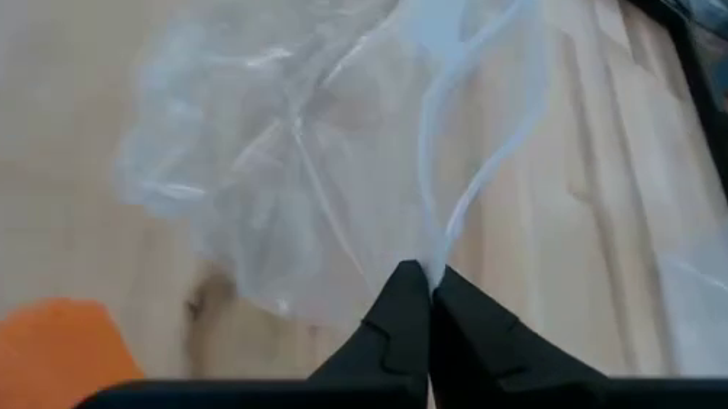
What is the depth value of the point at (87, 209)? Roughly is fine.
approximately 0.17 m

How far off is the point at (2, 125) from whoever took this picture? Roughly is fine.
approximately 0.17 m

What's the depth to the point at (68, 228)? Roughly is fine.
approximately 0.17 m

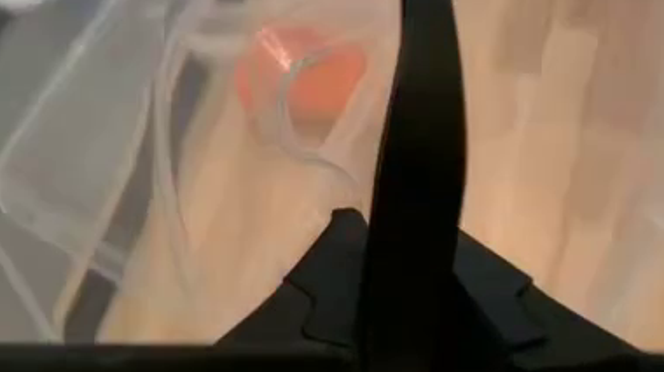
What is the depth value of the point at (205, 128)? Roughly is fine.
approximately 0.48 m

How far off is the point at (235, 182) from whoever took this picture? Roughly is fine.
approximately 0.46 m

What's the depth to the point at (507, 23)? Roughly is fine.
approximately 0.47 m

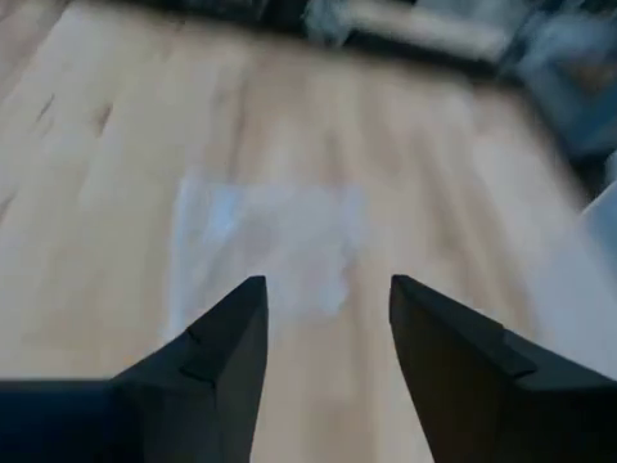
What is the depth value of the point at (609, 313)? Roughly is fine.
approximately 0.42 m

How far off is the point at (223, 431) from whoever took this picture? Roughly is fine.
approximately 0.07 m

What's the depth to the point at (80, 115)? Roughly is fine.
approximately 0.38 m

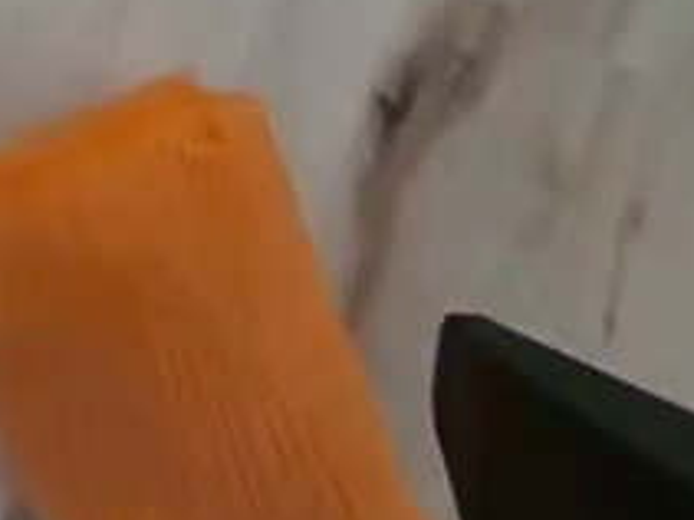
What is the depth value of the point at (689, 468)? Roughly is fine.
approximately 0.08 m

How far off is the point at (498, 77) from whoever took this picture? Roughly is fine.
approximately 0.18 m

What's the depth to the point at (11, 70)? Roughly is fine.
approximately 0.15 m

